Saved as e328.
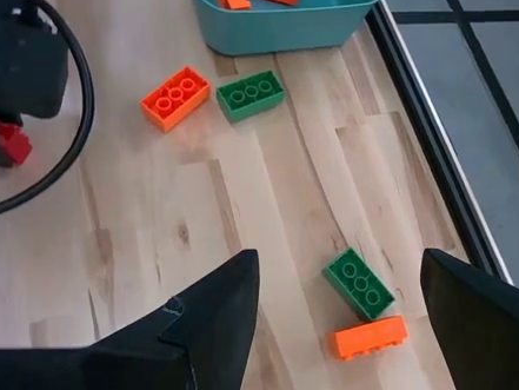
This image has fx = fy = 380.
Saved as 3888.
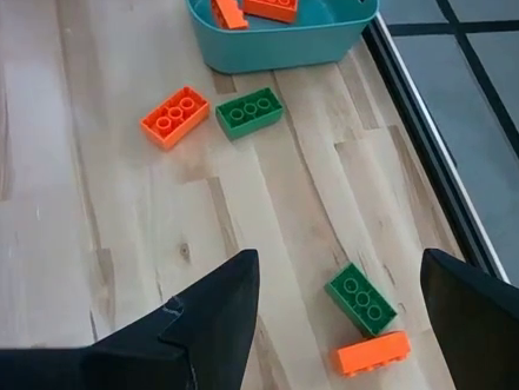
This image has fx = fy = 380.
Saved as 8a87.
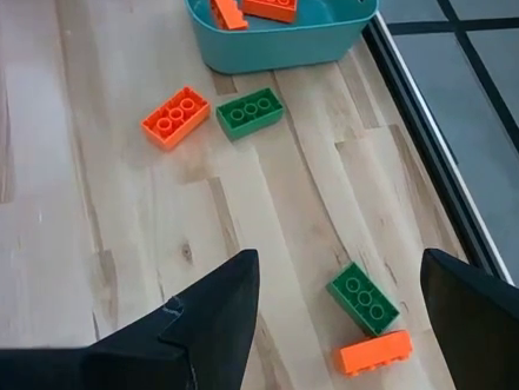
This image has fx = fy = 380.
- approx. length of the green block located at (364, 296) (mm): 66
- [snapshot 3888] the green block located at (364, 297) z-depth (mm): 356
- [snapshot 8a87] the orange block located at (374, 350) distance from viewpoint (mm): 324
